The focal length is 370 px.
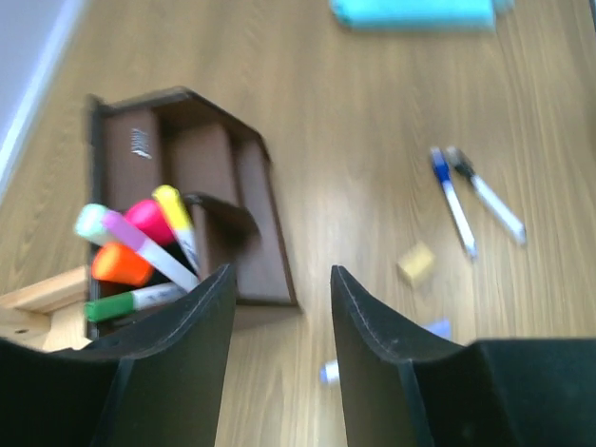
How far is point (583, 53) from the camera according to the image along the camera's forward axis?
0.380 meters

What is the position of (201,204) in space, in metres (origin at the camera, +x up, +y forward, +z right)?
(0.014, 0.266, -0.068)

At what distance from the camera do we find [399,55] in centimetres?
42.1

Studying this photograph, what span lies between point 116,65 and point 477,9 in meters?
0.458

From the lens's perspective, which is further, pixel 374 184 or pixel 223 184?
pixel 374 184

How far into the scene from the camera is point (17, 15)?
0.535 m

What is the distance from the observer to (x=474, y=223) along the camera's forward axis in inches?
13.67

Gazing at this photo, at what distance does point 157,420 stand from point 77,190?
0.461 metres

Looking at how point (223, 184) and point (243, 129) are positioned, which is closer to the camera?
point (223, 184)

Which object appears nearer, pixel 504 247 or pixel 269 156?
pixel 504 247

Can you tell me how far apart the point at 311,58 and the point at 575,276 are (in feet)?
1.158

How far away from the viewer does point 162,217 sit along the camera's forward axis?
24.9 centimetres

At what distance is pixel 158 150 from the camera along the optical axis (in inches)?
11.78

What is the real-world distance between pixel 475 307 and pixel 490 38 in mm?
294

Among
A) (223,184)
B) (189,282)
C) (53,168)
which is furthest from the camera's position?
(53,168)

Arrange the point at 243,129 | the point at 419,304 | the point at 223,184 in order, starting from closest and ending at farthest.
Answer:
the point at 223,184, the point at 419,304, the point at 243,129

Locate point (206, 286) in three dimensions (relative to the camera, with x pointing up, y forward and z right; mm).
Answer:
(-20, 117, -29)

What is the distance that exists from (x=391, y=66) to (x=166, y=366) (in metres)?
0.426

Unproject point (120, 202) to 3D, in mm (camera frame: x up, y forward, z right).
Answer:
(16, 273, -131)

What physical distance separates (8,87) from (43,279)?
0.294m

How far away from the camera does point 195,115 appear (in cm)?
33.8

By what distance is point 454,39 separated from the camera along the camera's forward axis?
414 mm

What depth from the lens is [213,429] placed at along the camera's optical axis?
102 millimetres
